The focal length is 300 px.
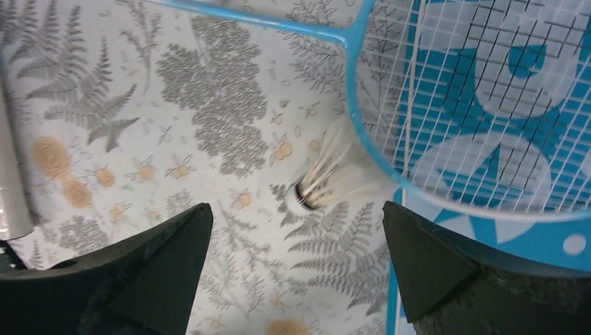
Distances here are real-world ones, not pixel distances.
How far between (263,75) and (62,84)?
0.596 ft

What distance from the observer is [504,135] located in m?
0.211

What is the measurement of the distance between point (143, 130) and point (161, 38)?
0.079 meters

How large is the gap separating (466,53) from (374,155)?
0.293 ft

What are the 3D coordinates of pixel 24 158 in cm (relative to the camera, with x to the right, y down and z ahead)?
(-26.5, -1.2, 28.8)

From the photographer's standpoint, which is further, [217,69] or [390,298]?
[390,298]

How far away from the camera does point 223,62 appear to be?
23.6cm

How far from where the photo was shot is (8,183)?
0.914 feet

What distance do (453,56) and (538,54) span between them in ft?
0.172

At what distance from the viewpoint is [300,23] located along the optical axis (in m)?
0.217

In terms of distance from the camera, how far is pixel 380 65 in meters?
0.217

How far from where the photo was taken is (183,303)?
0.113m

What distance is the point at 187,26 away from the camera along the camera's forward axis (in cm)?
23.2

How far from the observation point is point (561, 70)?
0.636 feet

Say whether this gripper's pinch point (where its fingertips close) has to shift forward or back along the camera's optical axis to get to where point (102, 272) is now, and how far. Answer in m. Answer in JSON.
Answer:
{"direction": "back", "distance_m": 0.082}

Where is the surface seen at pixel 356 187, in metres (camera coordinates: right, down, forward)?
(0.048, 0.014, 0.251)

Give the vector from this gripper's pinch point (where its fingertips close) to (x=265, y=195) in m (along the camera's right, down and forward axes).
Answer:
(-0.028, 0.003, 0.115)

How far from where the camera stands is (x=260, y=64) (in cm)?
23.3

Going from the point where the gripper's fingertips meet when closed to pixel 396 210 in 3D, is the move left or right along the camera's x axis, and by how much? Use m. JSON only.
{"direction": "right", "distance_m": 0.043}

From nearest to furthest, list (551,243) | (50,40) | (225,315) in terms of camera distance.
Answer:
(551,243) → (50,40) → (225,315)

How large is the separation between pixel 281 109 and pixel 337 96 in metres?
0.045

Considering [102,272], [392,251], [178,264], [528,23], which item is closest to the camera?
[102,272]

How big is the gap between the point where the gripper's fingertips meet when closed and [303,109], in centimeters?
11.1

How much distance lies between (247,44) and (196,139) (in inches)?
3.53

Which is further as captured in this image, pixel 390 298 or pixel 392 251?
pixel 390 298

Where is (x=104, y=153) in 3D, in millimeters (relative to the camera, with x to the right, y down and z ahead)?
(-179, -16, 275)

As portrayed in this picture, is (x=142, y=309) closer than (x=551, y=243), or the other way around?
(x=142, y=309)
